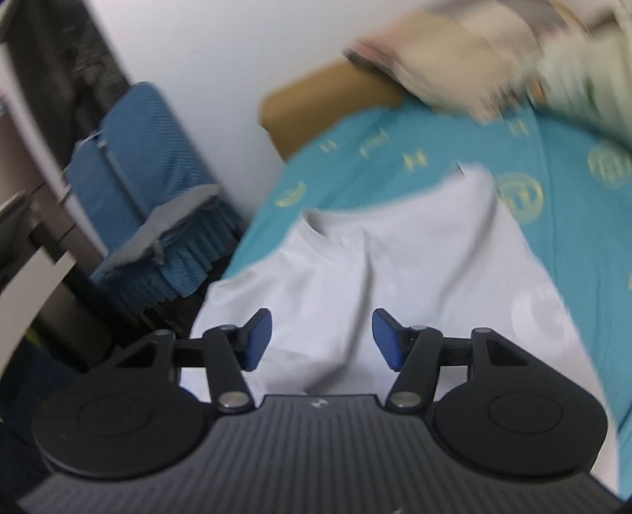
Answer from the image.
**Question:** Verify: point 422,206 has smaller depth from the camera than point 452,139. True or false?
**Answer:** true

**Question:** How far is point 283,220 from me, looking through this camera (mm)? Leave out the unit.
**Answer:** 483

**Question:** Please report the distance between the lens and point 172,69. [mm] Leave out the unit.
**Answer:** 856

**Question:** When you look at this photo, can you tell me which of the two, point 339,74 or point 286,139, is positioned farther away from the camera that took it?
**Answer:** point 286,139

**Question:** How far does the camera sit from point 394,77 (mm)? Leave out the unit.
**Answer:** 602

